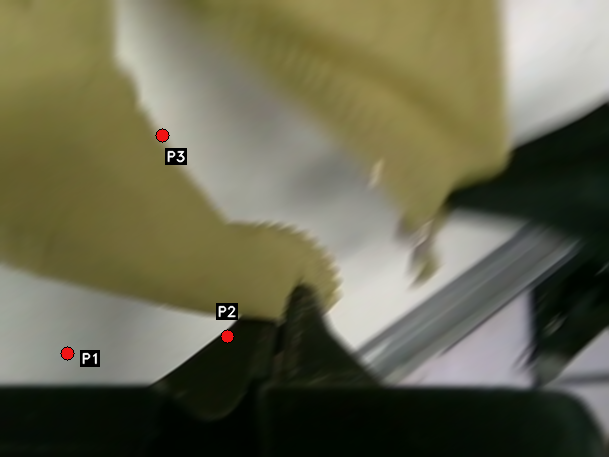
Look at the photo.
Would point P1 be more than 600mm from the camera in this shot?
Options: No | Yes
No
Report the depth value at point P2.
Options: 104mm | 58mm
104mm
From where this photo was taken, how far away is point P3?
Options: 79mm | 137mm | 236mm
236mm
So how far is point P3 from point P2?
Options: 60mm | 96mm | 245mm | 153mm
153mm
